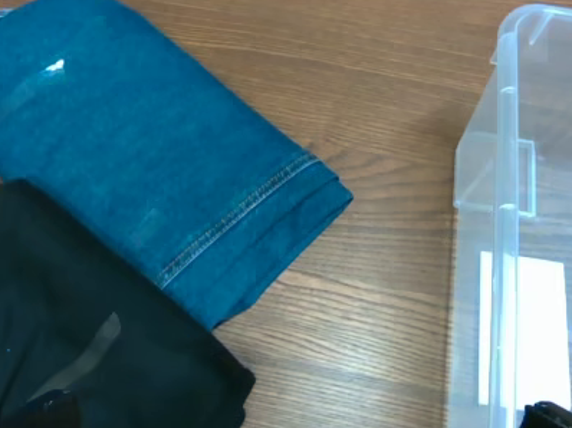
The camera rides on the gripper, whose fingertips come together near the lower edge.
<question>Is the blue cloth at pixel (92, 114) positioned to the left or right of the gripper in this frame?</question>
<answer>Left.</answer>
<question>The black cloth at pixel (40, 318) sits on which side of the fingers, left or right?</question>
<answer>Left.</answer>
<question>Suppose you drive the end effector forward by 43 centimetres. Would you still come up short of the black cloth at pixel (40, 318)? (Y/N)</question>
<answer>N.</answer>
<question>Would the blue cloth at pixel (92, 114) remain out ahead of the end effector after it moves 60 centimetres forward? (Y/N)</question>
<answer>N.</answer>
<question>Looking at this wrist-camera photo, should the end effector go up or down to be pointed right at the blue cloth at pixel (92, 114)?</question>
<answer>Up.</answer>
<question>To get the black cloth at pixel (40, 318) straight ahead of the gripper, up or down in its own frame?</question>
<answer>Down.</answer>
